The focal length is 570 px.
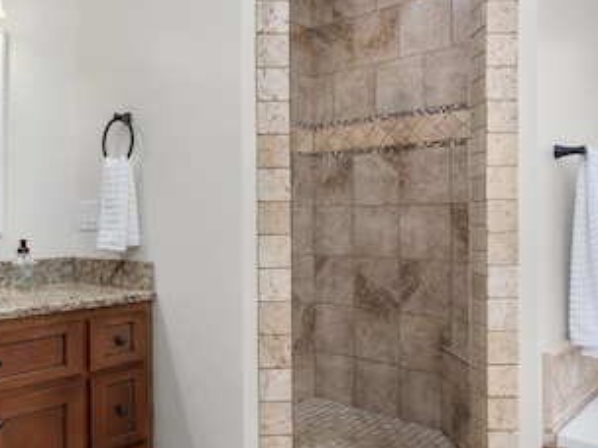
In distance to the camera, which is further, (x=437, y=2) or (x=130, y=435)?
(x=437, y=2)

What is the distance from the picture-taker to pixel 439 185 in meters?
2.90

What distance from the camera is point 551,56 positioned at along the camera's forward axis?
75.6 inches

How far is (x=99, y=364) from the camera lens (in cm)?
181

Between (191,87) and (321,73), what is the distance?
5.27ft

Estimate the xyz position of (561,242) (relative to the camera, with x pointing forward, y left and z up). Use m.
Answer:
(2.04, -0.89, -0.06)

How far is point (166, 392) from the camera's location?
1.97m

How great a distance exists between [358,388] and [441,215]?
1.09 metres

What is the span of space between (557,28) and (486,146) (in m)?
0.52

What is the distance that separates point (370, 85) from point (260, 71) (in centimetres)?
152

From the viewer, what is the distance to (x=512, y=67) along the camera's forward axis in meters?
1.80

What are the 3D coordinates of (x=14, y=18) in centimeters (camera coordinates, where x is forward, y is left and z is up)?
(214, 111, 80)

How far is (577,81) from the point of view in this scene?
7.03 feet

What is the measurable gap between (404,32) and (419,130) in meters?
0.53

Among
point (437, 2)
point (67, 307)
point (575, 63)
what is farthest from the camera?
point (437, 2)

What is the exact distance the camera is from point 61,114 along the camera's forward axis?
7.54 ft

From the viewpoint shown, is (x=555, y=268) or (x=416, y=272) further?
(x=416, y=272)

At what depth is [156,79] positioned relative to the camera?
1.98m

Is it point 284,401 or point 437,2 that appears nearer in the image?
point 284,401

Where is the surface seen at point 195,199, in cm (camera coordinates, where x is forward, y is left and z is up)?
(187, 35, 8)

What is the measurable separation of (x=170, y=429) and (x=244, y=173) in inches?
36.8

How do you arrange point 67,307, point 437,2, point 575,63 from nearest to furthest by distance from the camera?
point 67,307, point 575,63, point 437,2

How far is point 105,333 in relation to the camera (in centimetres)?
183
